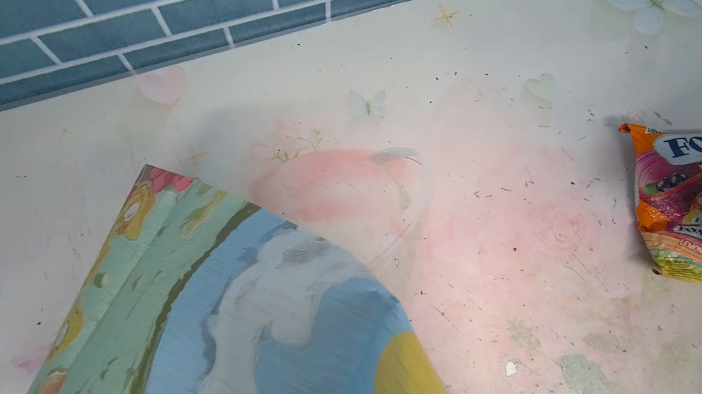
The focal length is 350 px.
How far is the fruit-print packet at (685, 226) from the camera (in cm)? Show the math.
Physical span ≈ 14.3 cm
Edges: (681, 279), (693, 130)
Span in pixels = sqrt((693 - 681)^2 + (279 - 130)^2) = 149 px
Depth = focal length * physical span / span in pixels = 350 * 14.3 / 149 = 33.6 cm
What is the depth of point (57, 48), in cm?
37.3
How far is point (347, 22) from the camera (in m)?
0.412
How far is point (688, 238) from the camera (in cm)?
31.0
